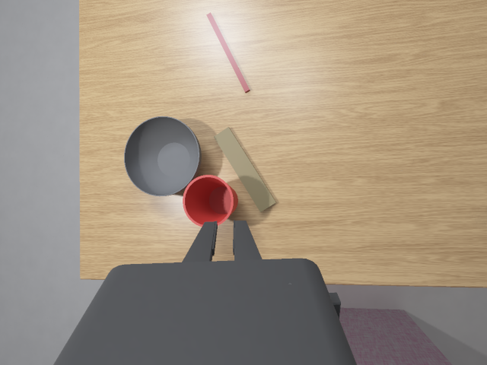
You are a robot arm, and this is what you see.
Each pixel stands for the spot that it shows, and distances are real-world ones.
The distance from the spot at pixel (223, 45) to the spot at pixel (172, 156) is 20 cm.
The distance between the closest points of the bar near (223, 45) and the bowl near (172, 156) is 10 cm.
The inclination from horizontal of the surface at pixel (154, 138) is 44°.
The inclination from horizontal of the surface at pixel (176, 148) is 0°.
